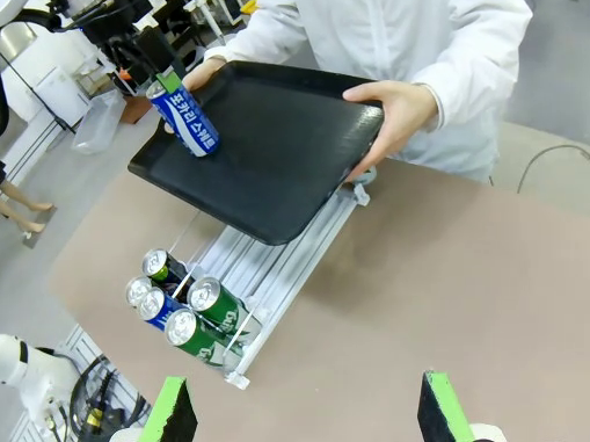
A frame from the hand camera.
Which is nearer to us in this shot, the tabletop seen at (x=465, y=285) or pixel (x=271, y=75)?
The tabletop seen at (x=465, y=285).
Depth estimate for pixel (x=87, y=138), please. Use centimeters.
305.5 cm.
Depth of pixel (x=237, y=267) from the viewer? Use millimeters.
734 mm.
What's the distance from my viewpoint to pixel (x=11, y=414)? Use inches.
79.9 in.
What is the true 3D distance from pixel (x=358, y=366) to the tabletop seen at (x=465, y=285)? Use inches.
7.5 in.
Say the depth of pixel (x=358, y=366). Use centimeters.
55.6 cm.
